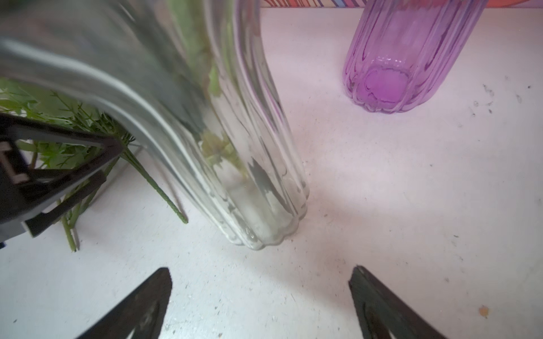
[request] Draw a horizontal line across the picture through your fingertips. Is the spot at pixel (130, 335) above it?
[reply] no
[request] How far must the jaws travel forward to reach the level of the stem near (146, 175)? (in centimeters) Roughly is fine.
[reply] 17
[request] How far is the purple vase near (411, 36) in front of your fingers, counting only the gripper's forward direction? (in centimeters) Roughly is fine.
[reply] 13
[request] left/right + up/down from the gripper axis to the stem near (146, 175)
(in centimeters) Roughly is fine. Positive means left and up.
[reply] (15, -4)
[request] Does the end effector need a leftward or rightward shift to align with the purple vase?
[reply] right
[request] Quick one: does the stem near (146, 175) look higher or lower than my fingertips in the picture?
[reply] higher
